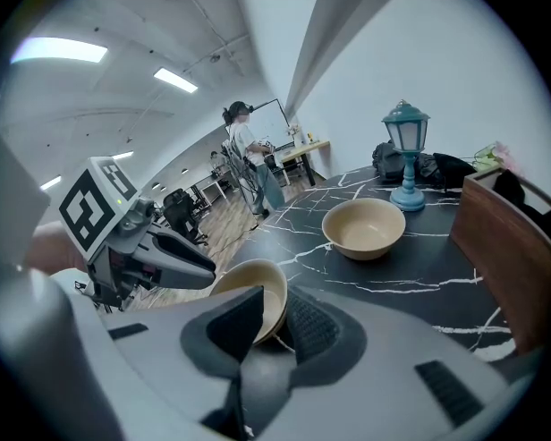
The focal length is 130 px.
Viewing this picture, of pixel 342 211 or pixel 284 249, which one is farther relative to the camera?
pixel 284 249

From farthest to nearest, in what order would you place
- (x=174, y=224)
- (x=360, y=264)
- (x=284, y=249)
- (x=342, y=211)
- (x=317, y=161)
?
(x=317, y=161) > (x=174, y=224) > (x=284, y=249) > (x=342, y=211) > (x=360, y=264)

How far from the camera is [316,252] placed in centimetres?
22.5

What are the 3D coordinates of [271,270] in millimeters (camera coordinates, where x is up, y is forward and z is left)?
(-61, 158, 5)

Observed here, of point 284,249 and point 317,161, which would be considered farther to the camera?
point 317,161

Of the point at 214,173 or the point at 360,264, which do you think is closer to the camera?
the point at 360,264

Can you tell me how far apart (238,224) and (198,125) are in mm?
3227

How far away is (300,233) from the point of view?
0.284 m

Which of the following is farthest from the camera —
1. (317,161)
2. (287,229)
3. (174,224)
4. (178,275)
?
(317,161)

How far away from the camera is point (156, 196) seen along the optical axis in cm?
398.9

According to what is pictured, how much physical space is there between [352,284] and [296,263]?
0.096m

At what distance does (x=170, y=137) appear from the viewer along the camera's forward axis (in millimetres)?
3036

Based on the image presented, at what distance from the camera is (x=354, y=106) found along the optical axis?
0.649 metres

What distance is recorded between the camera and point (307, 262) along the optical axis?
0.216 m

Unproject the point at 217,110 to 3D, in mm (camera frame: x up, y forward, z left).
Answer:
(2944, 2840, 1523)

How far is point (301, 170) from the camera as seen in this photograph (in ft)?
10.732

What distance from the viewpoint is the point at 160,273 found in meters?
0.106

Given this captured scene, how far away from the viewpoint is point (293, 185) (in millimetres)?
2714

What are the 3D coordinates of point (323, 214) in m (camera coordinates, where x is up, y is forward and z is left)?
(0.015, 0.307, -0.113)

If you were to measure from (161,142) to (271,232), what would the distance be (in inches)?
199.16

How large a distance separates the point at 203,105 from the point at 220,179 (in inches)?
92.61

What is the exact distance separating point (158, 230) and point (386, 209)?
13.03 inches

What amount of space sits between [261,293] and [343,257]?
152 mm
